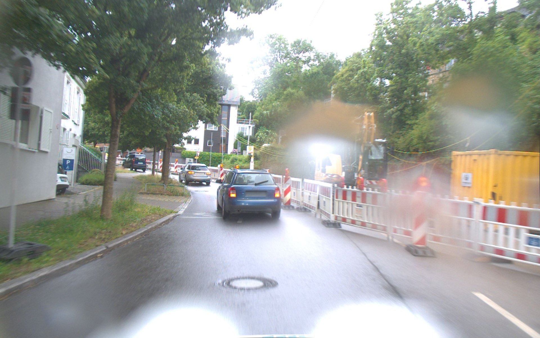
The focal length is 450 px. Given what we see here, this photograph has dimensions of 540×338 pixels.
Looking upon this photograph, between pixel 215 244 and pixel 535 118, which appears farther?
pixel 535 118

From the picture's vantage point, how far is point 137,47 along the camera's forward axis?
867 centimetres

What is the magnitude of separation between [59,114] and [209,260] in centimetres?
1010

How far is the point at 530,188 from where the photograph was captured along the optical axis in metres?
13.2

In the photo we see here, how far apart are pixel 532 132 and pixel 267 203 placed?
9576mm

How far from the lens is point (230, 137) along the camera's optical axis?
2892 inches

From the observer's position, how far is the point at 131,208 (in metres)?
12.2

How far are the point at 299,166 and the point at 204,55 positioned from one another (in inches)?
1187

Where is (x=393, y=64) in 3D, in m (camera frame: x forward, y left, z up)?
(27.36, -7.15, 5.80)

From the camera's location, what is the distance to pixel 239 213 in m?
12.5

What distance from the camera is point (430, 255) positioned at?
867 cm

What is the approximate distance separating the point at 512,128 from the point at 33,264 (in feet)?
49.5

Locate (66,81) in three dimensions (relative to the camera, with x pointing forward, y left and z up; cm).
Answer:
(1535, 703, 273)

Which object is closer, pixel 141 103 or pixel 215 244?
pixel 215 244

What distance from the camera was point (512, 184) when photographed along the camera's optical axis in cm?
1318

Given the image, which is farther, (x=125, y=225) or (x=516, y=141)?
(x=516, y=141)

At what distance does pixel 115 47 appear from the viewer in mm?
7882

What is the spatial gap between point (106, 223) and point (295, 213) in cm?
680

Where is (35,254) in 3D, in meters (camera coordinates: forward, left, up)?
(6.79, 3.58, -1.26)

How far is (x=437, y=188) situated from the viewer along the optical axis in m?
22.2

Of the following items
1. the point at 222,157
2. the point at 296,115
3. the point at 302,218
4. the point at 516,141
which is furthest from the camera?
the point at 296,115

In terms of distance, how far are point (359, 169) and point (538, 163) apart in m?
7.69

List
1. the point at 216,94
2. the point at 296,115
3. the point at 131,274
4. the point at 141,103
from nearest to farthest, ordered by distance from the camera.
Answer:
the point at 131,274
the point at 141,103
the point at 216,94
the point at 296,115
